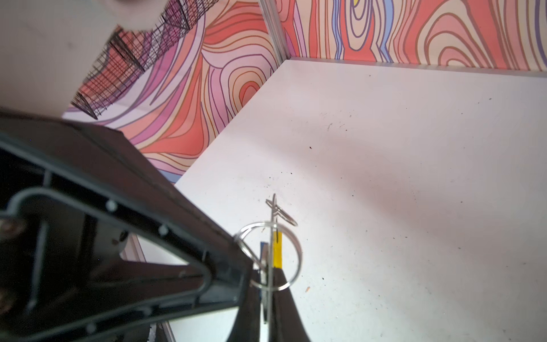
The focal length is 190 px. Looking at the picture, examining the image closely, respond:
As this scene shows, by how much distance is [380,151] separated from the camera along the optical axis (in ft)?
1.192

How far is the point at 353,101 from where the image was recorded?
0.457 metres

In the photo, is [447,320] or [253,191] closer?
[447,320]

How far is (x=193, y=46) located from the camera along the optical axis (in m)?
0.525

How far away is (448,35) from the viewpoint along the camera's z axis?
38.8 cm

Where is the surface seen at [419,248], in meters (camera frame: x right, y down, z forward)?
(0.219, 0.102, 0.266)

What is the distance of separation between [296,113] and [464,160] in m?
0.339

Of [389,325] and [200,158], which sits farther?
[200,158]

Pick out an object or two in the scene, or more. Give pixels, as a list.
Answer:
- edge-on keyring (270,225)

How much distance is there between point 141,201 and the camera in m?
0.057

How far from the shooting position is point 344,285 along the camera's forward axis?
280mm

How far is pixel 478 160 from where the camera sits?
0.293 m

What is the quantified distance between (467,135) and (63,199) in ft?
1.571

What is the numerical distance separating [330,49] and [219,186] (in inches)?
20.04

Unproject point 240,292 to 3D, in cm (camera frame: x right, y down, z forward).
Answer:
(-0.8, 3.9, 6.5)

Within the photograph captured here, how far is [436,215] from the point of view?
0.913ft

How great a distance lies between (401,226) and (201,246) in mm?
328
